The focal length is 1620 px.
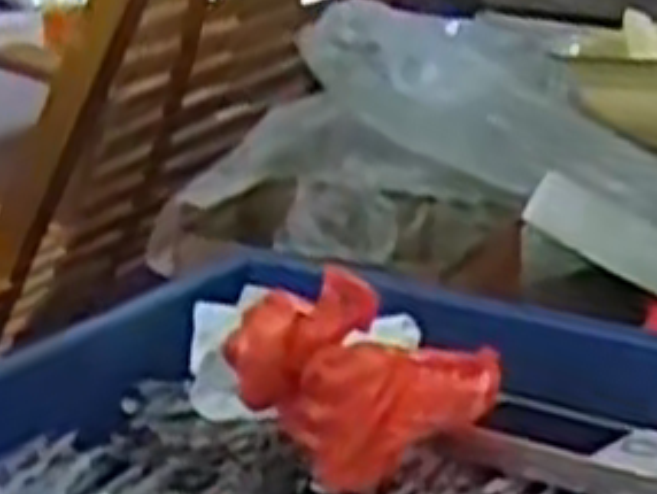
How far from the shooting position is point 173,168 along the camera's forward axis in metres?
1.773

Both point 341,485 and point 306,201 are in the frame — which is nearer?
point 341,485

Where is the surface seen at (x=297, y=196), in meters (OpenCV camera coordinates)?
(-0.018, -0.029, 0.932)

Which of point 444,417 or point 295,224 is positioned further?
point 295,224

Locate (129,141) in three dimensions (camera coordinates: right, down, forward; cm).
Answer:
(-19.1, -10.1, 157.4)

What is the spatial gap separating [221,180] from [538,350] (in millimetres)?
448

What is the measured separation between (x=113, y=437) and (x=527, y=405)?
0.598 ft

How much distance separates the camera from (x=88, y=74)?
1440mm

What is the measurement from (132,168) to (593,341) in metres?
1.001

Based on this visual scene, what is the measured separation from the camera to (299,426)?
65.8cm

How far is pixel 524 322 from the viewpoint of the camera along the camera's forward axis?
0.706 meters

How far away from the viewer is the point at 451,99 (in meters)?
1.059

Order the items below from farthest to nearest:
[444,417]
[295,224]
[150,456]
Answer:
[295,224]
[150,456]
[444,417]

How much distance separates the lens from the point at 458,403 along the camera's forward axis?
636 millimetres

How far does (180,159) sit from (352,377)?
3.759 feet

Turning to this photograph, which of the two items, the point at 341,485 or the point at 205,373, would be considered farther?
the point at 205,373

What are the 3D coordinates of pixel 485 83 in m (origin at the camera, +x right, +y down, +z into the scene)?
(0.102, -0.106, 1.064)

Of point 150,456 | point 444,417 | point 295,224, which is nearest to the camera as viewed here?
point 444,417

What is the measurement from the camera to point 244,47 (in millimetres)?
2031

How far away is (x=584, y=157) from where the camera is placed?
0.955 meters

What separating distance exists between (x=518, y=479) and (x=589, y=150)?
341mm

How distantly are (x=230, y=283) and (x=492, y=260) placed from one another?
18.9 cm

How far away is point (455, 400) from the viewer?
0.636m
